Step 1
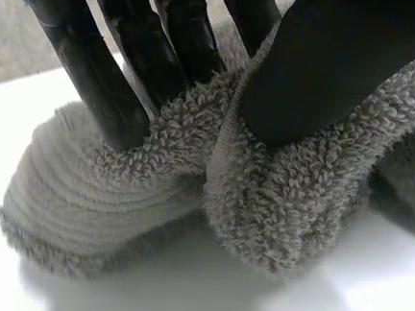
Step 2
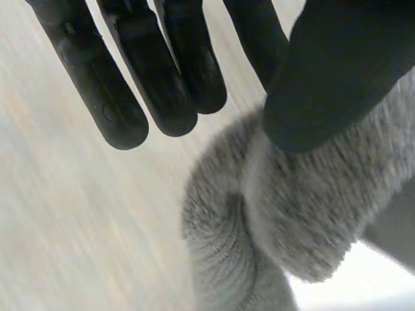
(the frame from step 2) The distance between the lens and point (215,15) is 60.9cm.
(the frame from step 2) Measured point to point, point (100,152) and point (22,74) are 15.5cm apart.
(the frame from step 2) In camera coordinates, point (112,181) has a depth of 57.1cm.
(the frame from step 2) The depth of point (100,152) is 56.9cm.
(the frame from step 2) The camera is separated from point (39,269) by 55.3cm.
